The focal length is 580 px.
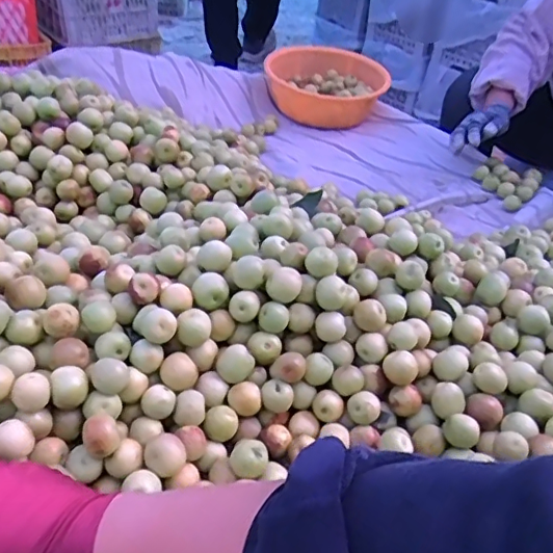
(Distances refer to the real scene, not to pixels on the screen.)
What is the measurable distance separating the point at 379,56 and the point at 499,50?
45.73 inches

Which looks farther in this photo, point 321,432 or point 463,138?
point 463,138

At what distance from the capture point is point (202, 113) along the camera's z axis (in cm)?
112.8

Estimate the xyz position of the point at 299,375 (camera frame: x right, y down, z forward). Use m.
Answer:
(0.021, 0.090, 0.528)

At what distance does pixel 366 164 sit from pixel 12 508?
0.920 metres

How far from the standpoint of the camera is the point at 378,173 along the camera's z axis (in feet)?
3.616

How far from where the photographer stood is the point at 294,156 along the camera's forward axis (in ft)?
3.605

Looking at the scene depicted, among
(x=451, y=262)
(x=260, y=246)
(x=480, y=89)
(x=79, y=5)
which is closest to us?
(x=260, y=246)

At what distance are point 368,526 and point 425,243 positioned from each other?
17.56 inches

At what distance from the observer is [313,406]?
1.771 feet

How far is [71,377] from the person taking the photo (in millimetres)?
469

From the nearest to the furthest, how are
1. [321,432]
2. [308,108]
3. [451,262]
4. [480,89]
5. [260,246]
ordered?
[321,432], [260,246], [451,262], [480,89], [308,108]

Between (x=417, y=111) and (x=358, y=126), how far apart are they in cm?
113.4

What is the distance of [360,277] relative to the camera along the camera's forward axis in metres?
0.593

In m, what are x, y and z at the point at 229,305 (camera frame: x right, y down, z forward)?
(-0.045, 0.027, 0.547)

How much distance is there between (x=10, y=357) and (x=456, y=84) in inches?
40.06

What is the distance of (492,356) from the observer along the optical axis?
56.6 centimetres

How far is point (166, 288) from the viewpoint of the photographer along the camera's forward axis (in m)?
0.538

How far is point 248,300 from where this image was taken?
538mm

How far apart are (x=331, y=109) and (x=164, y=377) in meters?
0.875

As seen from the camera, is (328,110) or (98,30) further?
(98,30)

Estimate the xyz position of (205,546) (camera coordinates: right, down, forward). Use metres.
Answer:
(-0.035, 0.134, 0.288)

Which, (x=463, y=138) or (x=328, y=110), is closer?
(x=463, y=138)
